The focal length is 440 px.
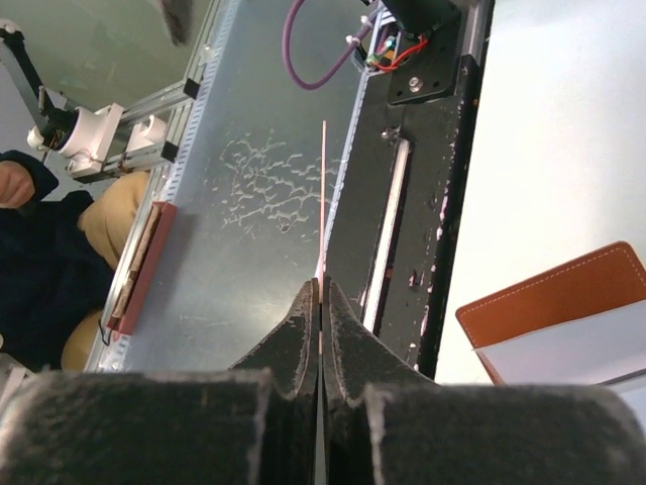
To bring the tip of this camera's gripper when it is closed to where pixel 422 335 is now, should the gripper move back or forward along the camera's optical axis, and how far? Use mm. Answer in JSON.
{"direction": "forward", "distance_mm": 192}

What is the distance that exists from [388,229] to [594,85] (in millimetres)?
193

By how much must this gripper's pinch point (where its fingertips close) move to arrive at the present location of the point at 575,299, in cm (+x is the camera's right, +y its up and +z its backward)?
(14.0, -1.5, -8.9)

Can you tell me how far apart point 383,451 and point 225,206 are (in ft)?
1.865

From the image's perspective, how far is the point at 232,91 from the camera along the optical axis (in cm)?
67.8

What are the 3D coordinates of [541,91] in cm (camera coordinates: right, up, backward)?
(17.6, 12.1, -34.6)

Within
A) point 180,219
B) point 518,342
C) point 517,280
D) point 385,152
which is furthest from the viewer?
point 180,219

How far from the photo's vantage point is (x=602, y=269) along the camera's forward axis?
232 millimetres

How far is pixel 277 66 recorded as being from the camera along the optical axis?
2.024ft

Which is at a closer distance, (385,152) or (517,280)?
(517,280)

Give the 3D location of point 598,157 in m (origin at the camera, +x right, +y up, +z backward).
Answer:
(0.193, 0.060, -0.302)

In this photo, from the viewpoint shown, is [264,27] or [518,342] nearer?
[518,342]

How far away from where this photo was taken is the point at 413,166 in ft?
1.325

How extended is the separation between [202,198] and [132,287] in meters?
0.159

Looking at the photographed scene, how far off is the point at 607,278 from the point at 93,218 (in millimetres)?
923

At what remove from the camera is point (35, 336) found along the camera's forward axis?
2.815 feet

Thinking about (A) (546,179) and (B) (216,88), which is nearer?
(A) (546,179)

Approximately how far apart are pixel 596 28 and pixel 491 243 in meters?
0.187

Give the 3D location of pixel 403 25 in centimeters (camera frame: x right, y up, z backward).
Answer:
(7.9, 21.2, -42.4)

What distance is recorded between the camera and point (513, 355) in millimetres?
251

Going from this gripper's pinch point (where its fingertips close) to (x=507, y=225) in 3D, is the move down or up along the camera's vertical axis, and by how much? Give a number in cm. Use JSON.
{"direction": "up", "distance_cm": 3.0}

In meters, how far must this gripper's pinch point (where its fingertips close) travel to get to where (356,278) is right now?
0.251

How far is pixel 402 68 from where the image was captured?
0.442 m

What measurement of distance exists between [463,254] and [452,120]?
0.128 m

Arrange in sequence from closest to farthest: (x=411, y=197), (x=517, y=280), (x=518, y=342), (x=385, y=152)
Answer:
(x=518, y=342) < (x=517, y=280) < (x=411, y=197) < (x=385, y=152)

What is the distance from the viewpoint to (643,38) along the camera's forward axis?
1.011 feet

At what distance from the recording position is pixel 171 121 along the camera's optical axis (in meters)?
0.776
